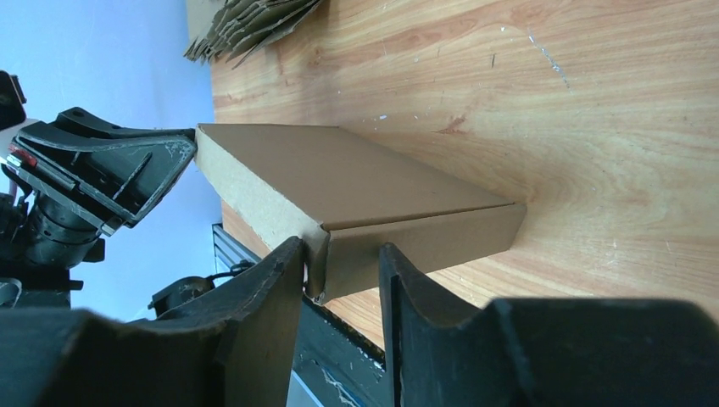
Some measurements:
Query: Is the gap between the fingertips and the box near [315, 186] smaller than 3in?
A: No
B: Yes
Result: B
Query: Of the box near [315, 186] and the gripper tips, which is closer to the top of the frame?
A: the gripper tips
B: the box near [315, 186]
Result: B
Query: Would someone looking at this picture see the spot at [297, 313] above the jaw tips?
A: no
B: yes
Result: A
